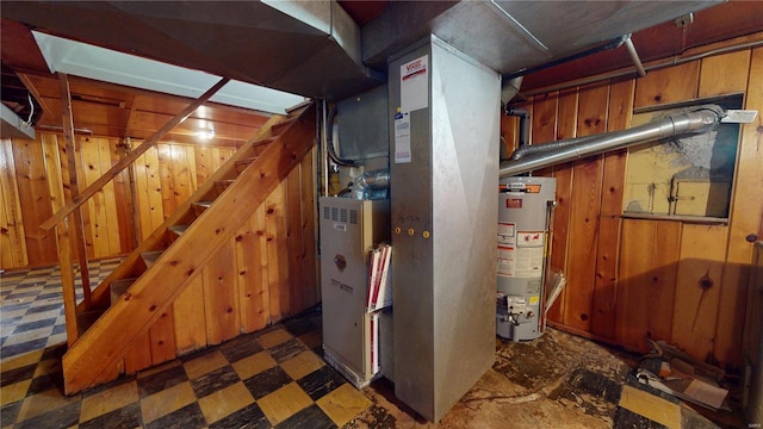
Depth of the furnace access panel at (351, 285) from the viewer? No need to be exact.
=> About 2.0 m
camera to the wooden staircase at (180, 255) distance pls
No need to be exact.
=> About 2.1 m
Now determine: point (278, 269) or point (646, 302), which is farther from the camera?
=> Point (278, 269)
